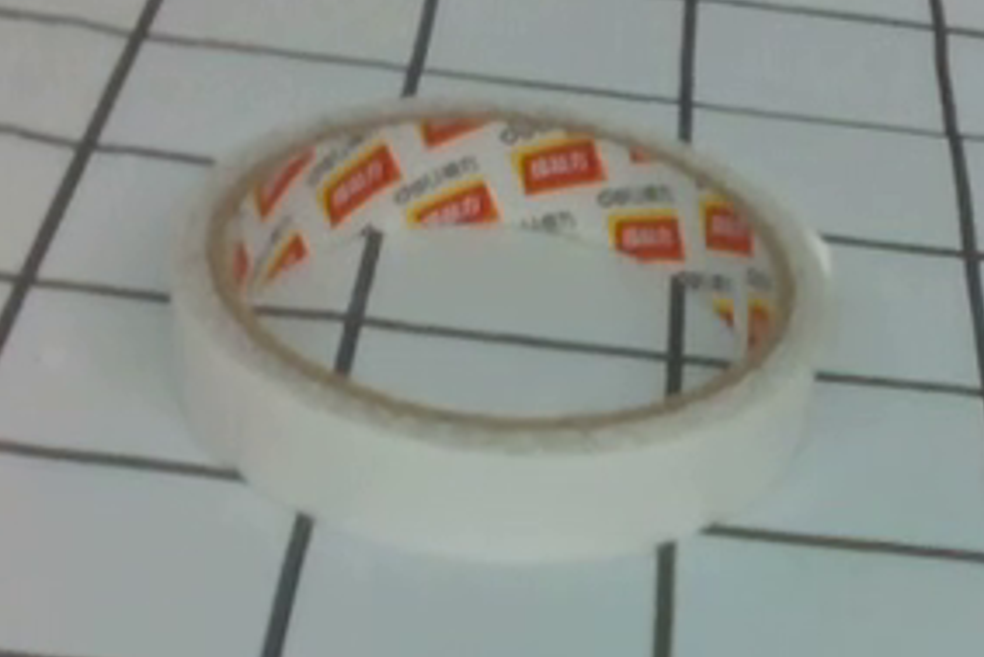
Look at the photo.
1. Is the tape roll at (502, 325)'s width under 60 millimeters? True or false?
false
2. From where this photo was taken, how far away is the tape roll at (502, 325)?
317 millimeters
